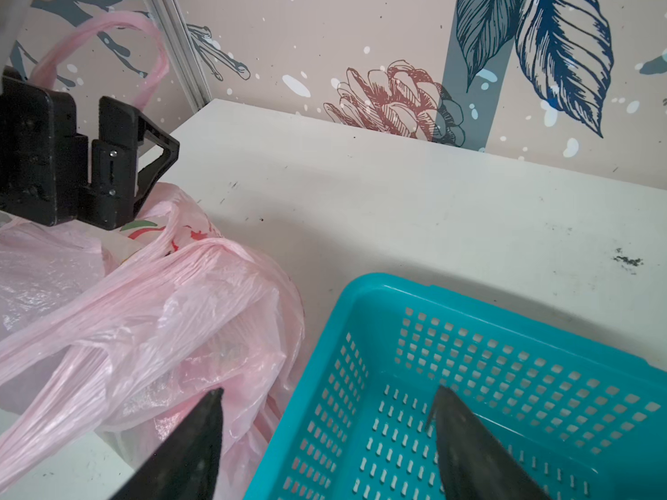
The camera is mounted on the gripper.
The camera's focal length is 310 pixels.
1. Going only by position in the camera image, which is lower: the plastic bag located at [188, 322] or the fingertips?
the fingertips
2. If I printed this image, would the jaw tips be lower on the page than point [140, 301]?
yes
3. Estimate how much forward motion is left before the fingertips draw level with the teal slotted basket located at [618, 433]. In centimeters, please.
6.8
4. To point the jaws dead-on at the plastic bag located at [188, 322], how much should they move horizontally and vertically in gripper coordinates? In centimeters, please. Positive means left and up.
+7.9, -3.6
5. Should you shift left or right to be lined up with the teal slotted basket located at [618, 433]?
right
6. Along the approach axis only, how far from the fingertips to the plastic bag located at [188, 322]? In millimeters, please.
72
